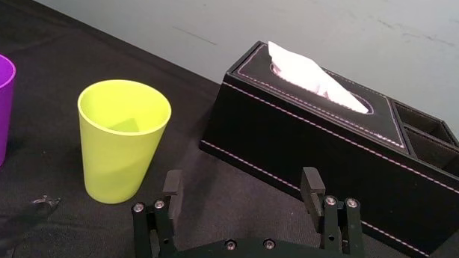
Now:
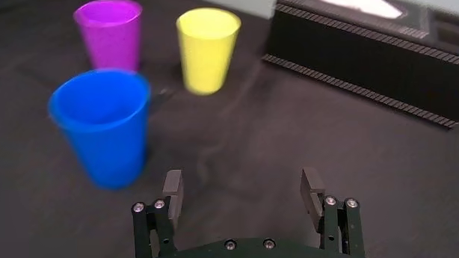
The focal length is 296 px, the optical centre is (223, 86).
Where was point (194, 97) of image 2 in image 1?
[95, 208]
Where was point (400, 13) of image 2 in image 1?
[367, 110]
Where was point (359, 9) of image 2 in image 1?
[323, 99]
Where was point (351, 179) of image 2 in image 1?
out of view
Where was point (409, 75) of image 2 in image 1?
[380, 191]
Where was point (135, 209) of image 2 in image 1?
on the gripper
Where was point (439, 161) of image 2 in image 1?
out of view
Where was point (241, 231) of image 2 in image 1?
out of view
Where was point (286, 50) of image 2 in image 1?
[231, 138]
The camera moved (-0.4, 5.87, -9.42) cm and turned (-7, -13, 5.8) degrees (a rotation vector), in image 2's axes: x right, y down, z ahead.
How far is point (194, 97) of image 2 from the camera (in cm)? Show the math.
Match in image 1: (95, 208)
Lens distortion: small
With the camera's turn undone = (95, 208) rotated by (7, 13, -5.8) degrees = (182, 169)
Parallax in y = 169 - 97 = 72 px
Pixels from centre = 169 - 86 = 83 px
Depth = (focal length × move down - pixels from centre × move ahead) / parallax = (296 × 5.87 - 83 × (-9.42)) / 72 = (1737.52 - (-781.86)) / 72 = 2519.38 / 72 = 35.0 cm
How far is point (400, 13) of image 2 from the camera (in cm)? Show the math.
Match in image 1: (367, 110)
Lens distortion: small
With the camera's turn undone = (367, 110) rotated by (7, 13, -5.8) degrees = (462, 54)
Parallax in x = 462 - 400 = 62 px
Pixels from centre = 462 - 223 = 239 px
Depth = (focal length × move right - pixels from centre × move ahead) / parallax = (296 × (-0.4) - 239 × (-9.42)) / 62 = (-118.4 - (-2251.38)) / 62 = 2132.98 / 62 = 34.4 cm
